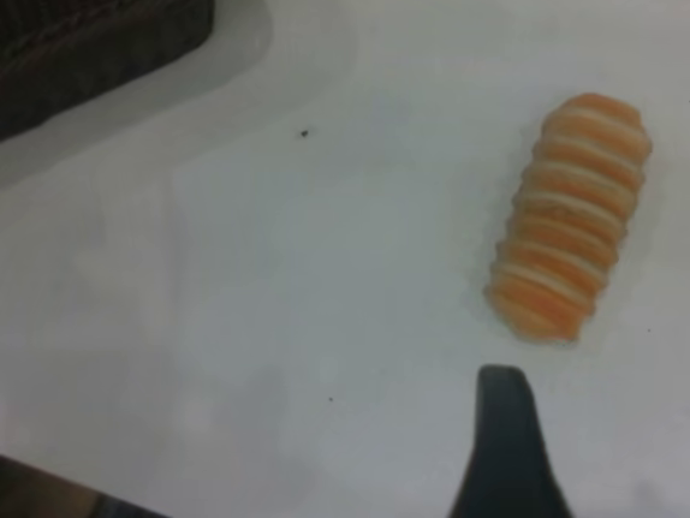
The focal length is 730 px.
What is the maximum extent of the bread in millimeters? Format: JSON
=> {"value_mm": 147}
how wide the bread is in millimeters? Format: JSON
=> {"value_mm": 62}
